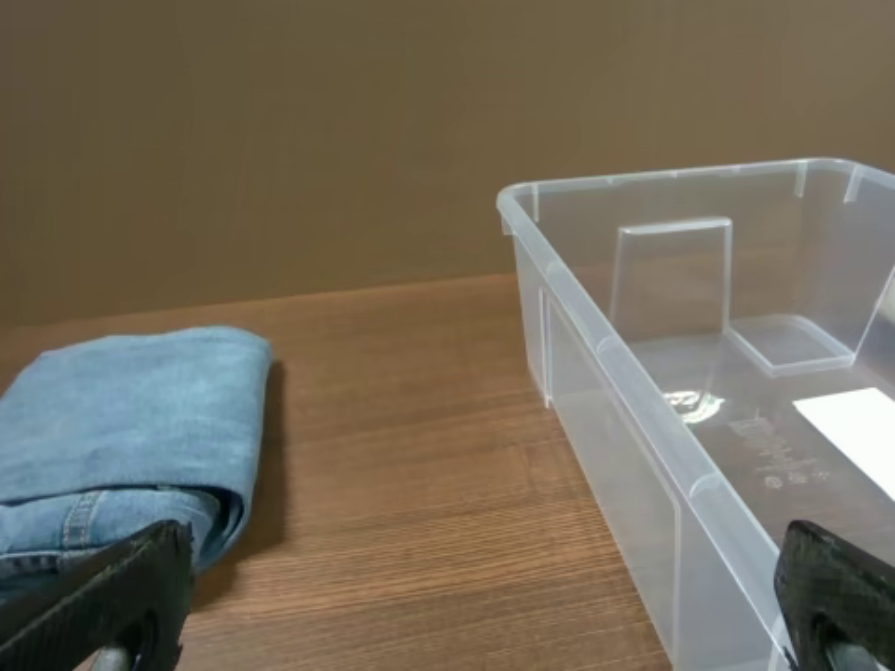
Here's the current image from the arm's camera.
[request] Which way should I jog the tool to line it up with the denim, left or right?
[reply] left
[request] In 3D, how far are the fingertips from the container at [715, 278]?
[reply] Estimated at 43 centimetres.
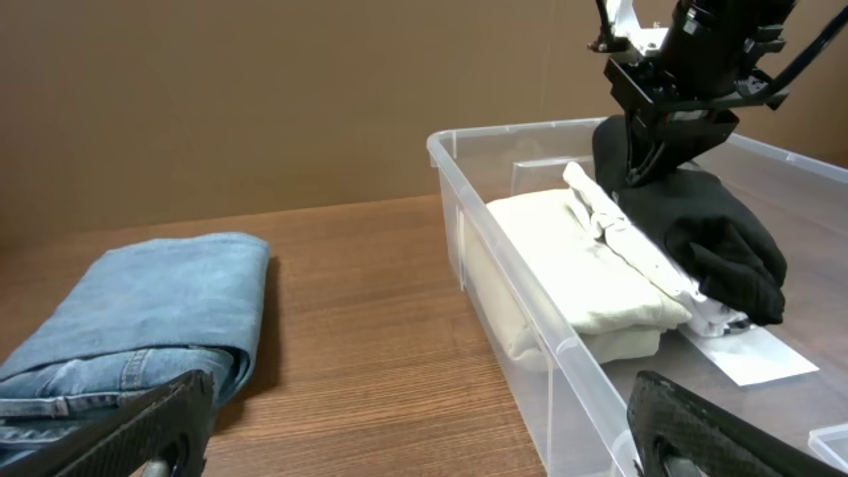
[request] Which way should I jog the tool to line it up with the white garment at [604, 223], left or right?
[reply] right
[request] In 3D, how far are the fingertips from the denim at [157, 317]?
[reply] Estimated at 31 centimetres.
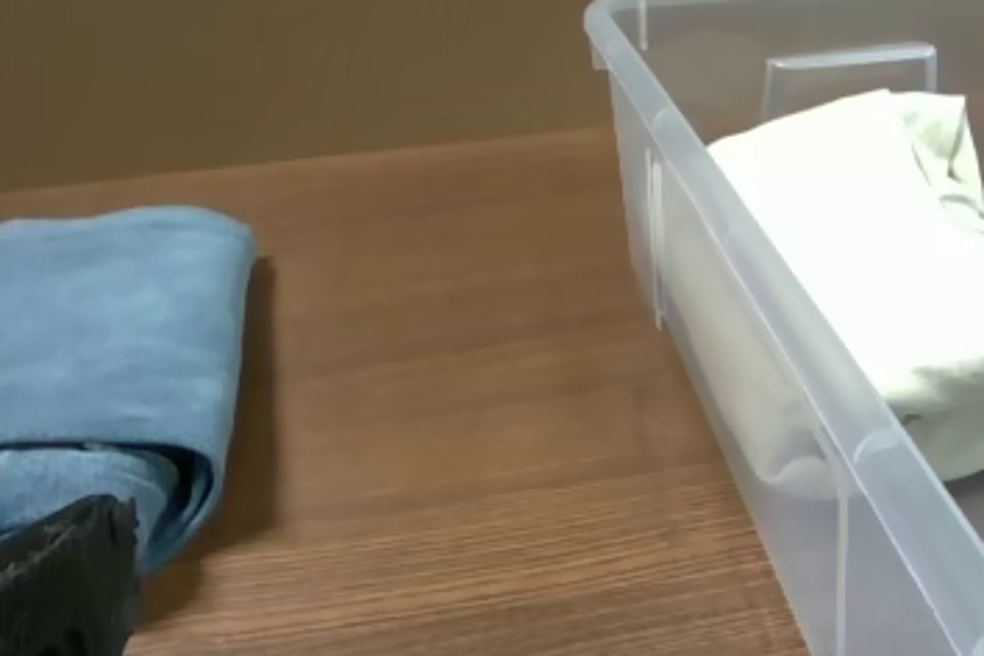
[request] Which way should I jog the tool to line it up with the denim at [18, 384], left or right?
[reply] left
[request] In 3D, how far are the fingertips from the white garment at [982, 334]?
[reply] Estimated at 23 centimetres.
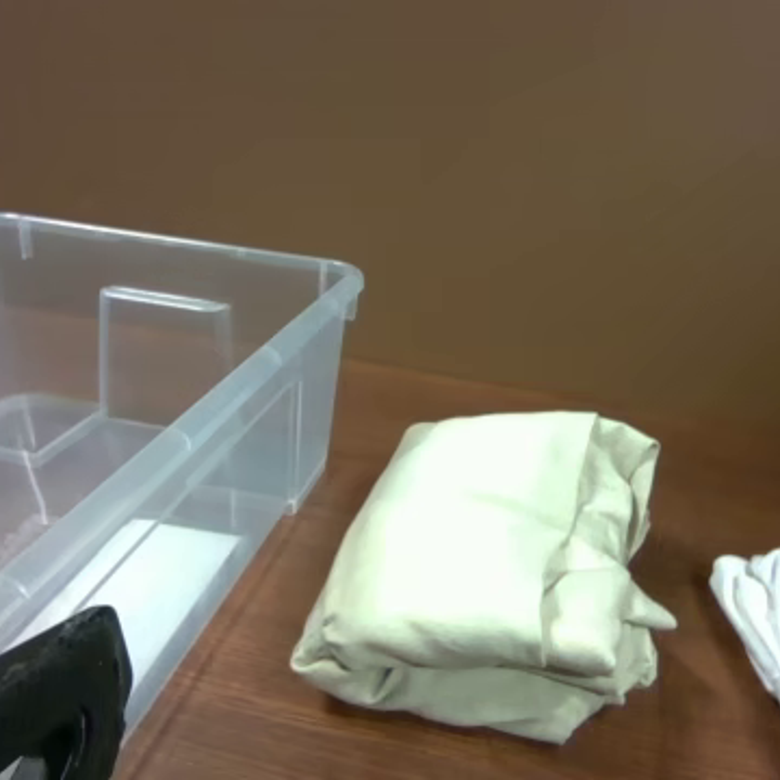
[request] In 3D, how far are the fingertips from the white garment at [482, 618]?
[reply] Estimated at 19 centimetres.
